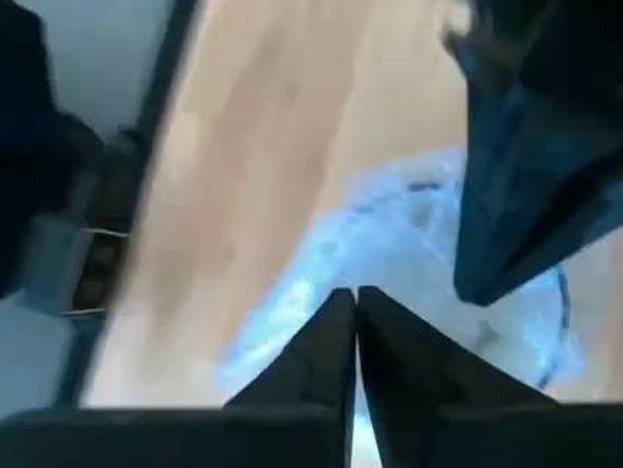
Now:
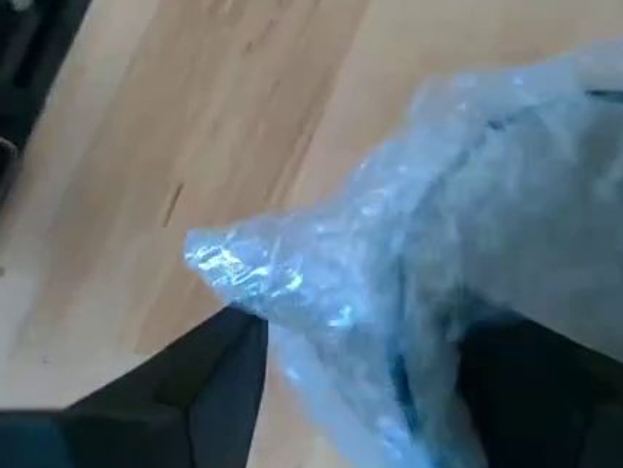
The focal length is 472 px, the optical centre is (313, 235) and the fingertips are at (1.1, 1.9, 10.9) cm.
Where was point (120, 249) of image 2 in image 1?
[196, 296]
